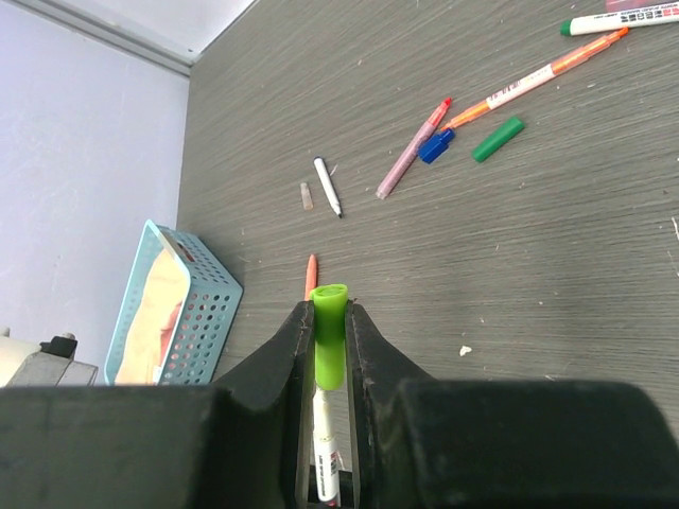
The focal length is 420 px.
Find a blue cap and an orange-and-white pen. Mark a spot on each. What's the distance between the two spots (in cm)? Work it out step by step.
Blue cap: at (435, 145), depth ≈ 34.9 cm
Orange-and-white pen: at (584, 53), depth ≈ 27.5 cm
Offset in the image plane ≈ 9.2 cm
Depth offset = 34.9 − 27.5 = 7.4 cm
Straight-line distance = √(offset in the image plane² + depth offset²) = √(9.2² + 7.4²) = 11.8 cm
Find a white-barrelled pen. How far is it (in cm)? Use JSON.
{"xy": [319, 163], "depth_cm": 46.7}
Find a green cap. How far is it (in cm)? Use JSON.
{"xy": [512, 126], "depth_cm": 30.2}
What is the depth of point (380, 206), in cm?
40.1
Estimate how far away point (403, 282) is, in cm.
37.0
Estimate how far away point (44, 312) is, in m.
0.674
